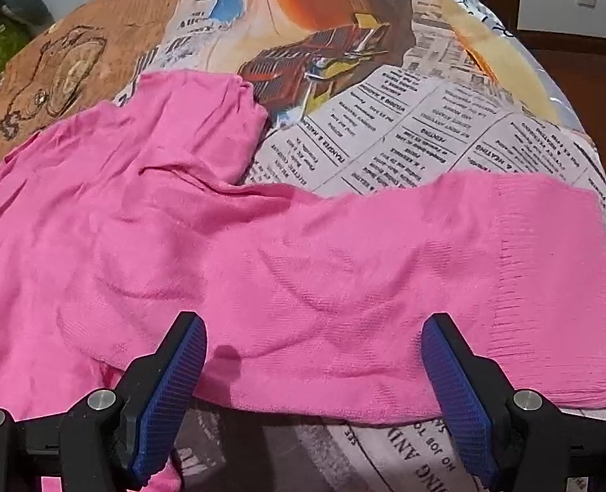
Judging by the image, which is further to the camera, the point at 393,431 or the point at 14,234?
the point at 14,234

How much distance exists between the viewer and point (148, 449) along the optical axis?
68 mm

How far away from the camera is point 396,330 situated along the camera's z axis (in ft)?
0.42

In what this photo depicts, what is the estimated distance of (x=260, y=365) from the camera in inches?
5.09

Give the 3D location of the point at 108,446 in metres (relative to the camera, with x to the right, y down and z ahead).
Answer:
(-0.038, 0.040, 0.064)

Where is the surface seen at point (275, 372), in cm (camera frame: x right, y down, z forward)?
(-0.9, 4.2, 12.7)

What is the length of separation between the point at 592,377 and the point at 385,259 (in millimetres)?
86

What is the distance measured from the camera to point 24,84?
1.707 ft

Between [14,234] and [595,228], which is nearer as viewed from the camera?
[595,228]

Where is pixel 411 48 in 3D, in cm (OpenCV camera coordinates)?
(10.5, -19.1, 34.4)

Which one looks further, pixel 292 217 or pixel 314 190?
pixel 314 190

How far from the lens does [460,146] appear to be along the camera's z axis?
16.9cm

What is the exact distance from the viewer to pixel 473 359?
0.286ft

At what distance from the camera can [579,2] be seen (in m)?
1.04

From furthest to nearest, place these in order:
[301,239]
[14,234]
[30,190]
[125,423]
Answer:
[30,190], [14,234], [301,239], [125,423]

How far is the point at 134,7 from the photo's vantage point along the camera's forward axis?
53.6 centimetres

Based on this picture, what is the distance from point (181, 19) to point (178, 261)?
45.9cm

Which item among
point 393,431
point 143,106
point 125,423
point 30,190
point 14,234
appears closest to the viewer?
point 125,423

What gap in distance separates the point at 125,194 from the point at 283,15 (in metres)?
0.38

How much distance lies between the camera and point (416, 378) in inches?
4.58

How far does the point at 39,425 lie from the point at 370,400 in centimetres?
9.2

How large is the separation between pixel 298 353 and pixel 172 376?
0.05m

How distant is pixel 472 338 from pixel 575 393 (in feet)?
0.13
